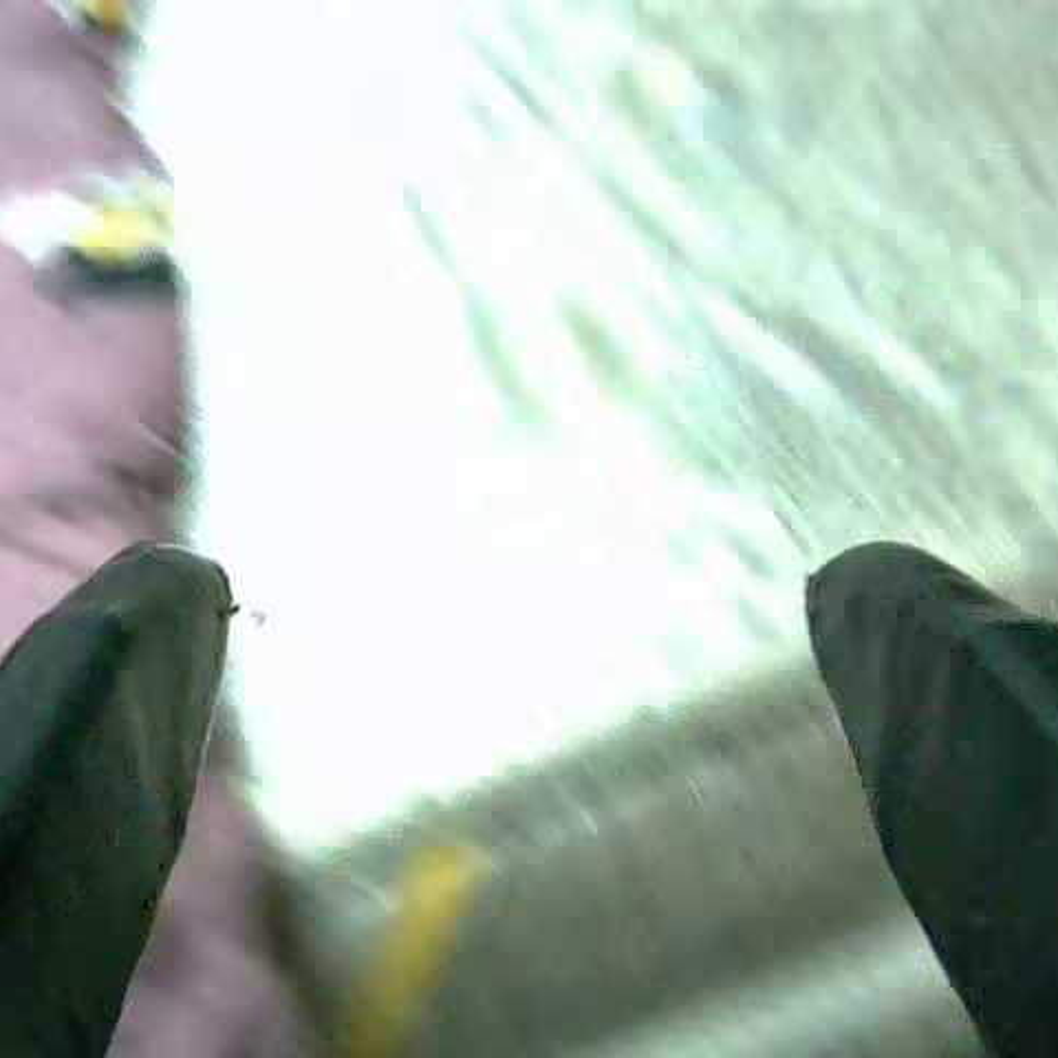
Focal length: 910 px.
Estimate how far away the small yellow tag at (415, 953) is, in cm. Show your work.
True size: about 1.3 cm
Edge pixels: (383, 938), (443, 967)
Size in the image = sqrt((443 - 383)^2 + (967 - 938)^2) = 67 px
Depth = focal length * true size / size in the image = 910 * 1.3 / 67 = 17.7 cm
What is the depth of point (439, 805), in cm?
16.7
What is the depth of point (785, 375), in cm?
22.7
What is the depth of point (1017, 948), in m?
0.07
